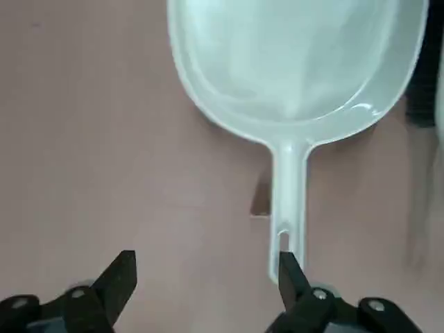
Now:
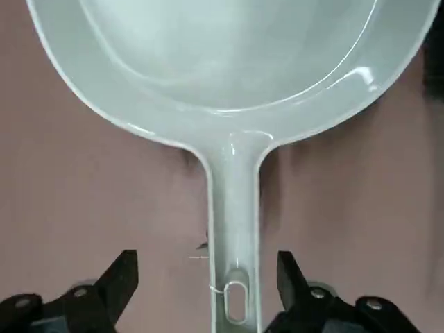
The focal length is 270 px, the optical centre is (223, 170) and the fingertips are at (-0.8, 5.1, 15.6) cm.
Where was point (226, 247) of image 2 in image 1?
[281, 208]
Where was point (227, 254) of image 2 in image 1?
[281, 212]
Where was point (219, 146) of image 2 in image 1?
[279, 145]
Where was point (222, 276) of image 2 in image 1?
[277, 226]
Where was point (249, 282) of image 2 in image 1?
[293, 232]
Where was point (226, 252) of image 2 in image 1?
[280, 211]
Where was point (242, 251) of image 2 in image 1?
[291, 212]
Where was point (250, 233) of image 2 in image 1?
[298, 200]
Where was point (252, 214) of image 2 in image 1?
[301, 188]
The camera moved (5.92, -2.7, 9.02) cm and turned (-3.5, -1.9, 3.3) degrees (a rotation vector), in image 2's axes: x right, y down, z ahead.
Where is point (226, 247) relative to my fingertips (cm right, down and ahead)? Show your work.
Match in image 1: (281, 208)
Lens distortion: small
Without the rotation = (281, 208) rotated by (3.5, 1.9, -3.3) degrees = (292, 188)
Parallax in x = 292 − 226 = 66 px
Pixels from centre = 292 − 223 = 69 px
Depth = (focal length × move right − pixels from centre × move ahead) / parallax = (270 × 5.92 − 69 × 9.02) / 66 = (1598.4 − 622.38) / 66 = 976.02 / 66 = 14.8 cm
Right of the camera = (x − centre x) × depth / focal length = (226 − 223) × 14.8 / 270 = 0.2 cm
Down from the camera = (y − centre y) × depth / focal length = (247 − 170) × 14.8 / 270 = 4.2 cm
Offset = (right, down, depth) − fingertips = (0.2, 4.2, 14.8) − (-0.8, 5.1, 15.6) = (1.0, -0.9, -0.8) cm
Between the fingers? yes
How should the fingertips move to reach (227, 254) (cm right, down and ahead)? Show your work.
Match in image 1: (281, 212)
Lens distortion: small
Without the rotation = (281, 212) rotated by (3.5, 1.9, -3.3) degrees = (292, 192)
Parallax in x = 292 − 227 = 65 px
Pixels from centre = 292 − 223 = 69 px
Depth = (focal length × move right − pixels from centre × move ahead) / parallax = (270 × 5.92 − 69 × 9.02) / 65 = (1598.4 − 622.38) / 65 = 976.02 / 65 = 15.0 cm
Right of the camera = (x − centre x) × depth / focal length = (227 − 223) × 15.0 / 270 = 0.2 cm
Down from the camera = (y − centre y) × depth / focal length = (254 − 170) × 15.0 / 270 = 4.7 cm
Offset = (right, down, depth) − fingertips = (0.2, 4.7, 15.0) − (-0.8, 5.1, 15.6) = (1.0, -0.4, -0.6) cm
Between the fingers? yes
